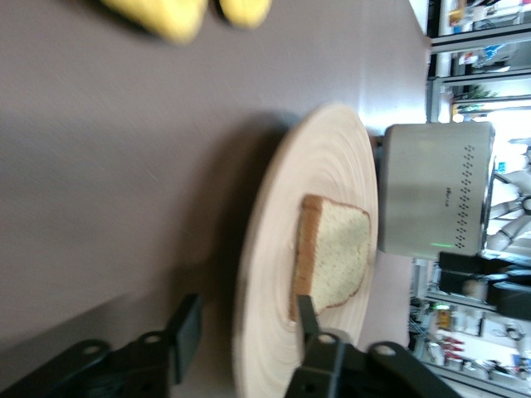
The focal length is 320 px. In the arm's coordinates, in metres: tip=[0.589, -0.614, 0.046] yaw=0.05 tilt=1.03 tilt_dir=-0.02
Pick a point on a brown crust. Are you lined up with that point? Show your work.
Brown crust: pixel (312, 202)
Where the gripper would land if it went straight down: (180, 303)
Error right in the image ≈ 0.108 m
Error up in the image ≈ 0.048 m
Image right, in the arm's axes = (cos(yaw), sin(yaw)) = (cos(0.05), sin(0.05)) = (0.999, 0.050)
Image up, in the arm's axes = (-sin(yaw), cos(yaw)) = (-0.050, 0.999)
Move = error right * image right + error up * image up = 0.108 * (0.999, 0.050) + 0.048 * (-0.050, 0.999) = (0.105, 0.053) m
New position = tip + move = (0.589, -0.614) + (0.105, 0.053) = (0.694, -0.561) m
Distance to move = sqrt(0.105^2 + 0.053^2) = 0.118 m
Lined up (within 0.02 m)? 0.118 >= 0.02, so no
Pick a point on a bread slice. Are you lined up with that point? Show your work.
Bread slice: pixel (334, 228)
Where the gripper would land if it went straight down: (180, 303)
Error right in the image ≈ 0.140 m
Error up in the image ≈ 0.020 m
Image right, in the arm's axes = (cos(yaw), sin(yaw)) = (cos(0.05), sin(0.05)) = (0.999, 0.050)
Image up, in the arm's axes = (-sin(yaw), cos(yaw)) = (-0.050, 0.999)
Move = error right * image right + error up * image up = 0.140 * (0.999, 0.050) + 0.020 * (-0.050, 0.999) = (0.139, 0.027) m
New position = tip + move = (0.589, -0.614) + (0.139, 0.027) = (0.728, -0.587) m
Distance to move = sqrt(0.139^2 + 0.027^2) = 0.142 m
Lined up (within 0.02 m)? 0.142 >= 0.02, so no
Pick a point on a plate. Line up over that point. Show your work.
Plate: pixel (323, 157)
Where the gripper would land if it went straight down: (180, 303)
Error right in the image ≈ 0.139 m
Error up in the image ≈ 0.082 m
Image right, in the arm's axes = (cos(yaw), sin(yaw)) = (cos(0.05), sin(0.05)) = (0.999, 0.050)
Image up, in the arm's axes = (-sin(yaw), cos(yaw)) = (-0.050, 0.999)
Move = error right * image right + error up * image up = 0.139 * (0.999, 0.050) + 0.082 * (-0.050, 0.999) = (0.135, 0.089) m
New position = tip + move = (0.589, -0.614) + (0.135, 0.089) = (0.724, -0.525) m
Distance to move = sqrt(0.135^2 + 0.089^2) = 0.162 m
Lined up already (within 0.02 m)? 0.162 >= 0.02, so no
